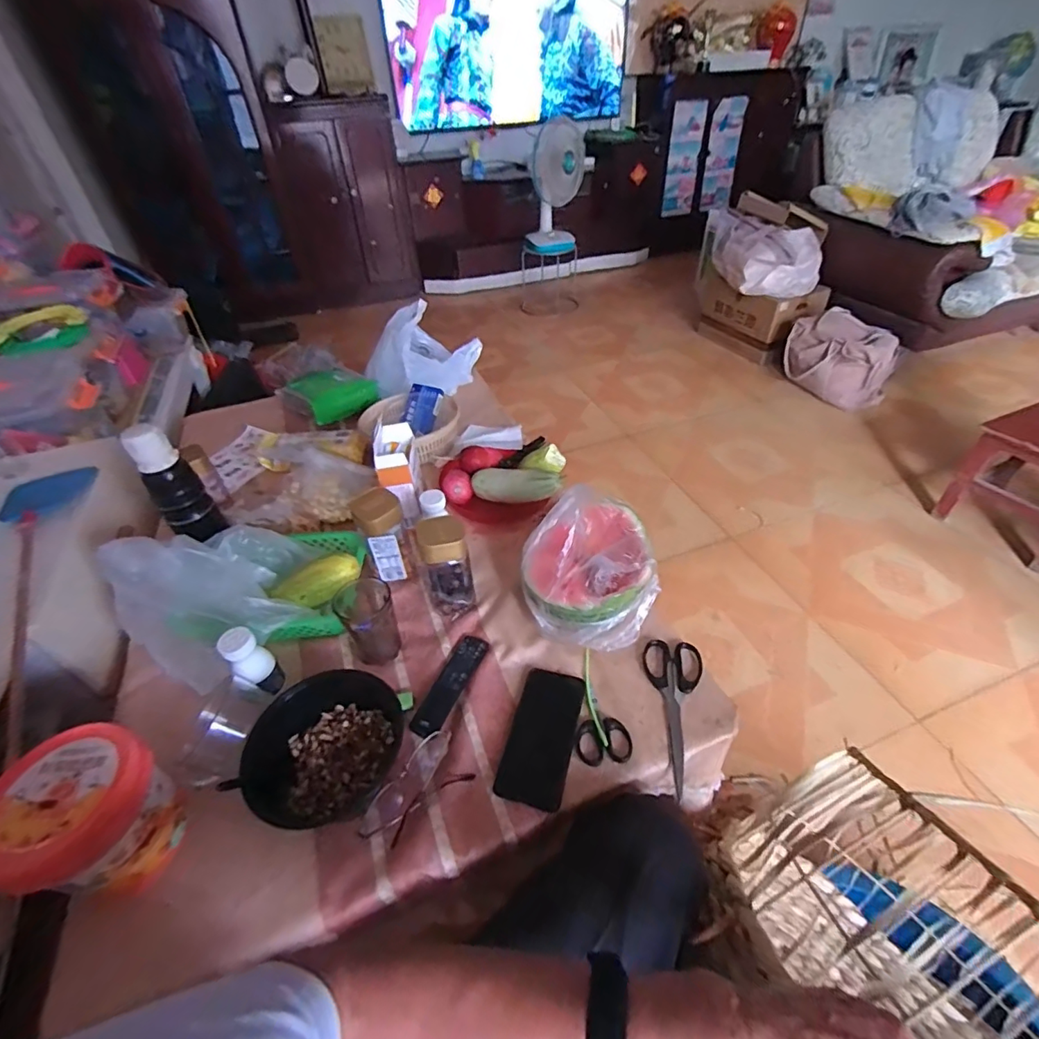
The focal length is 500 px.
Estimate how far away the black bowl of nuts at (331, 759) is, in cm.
58.0
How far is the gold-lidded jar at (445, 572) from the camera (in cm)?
73.3
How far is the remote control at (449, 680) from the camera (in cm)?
65.9
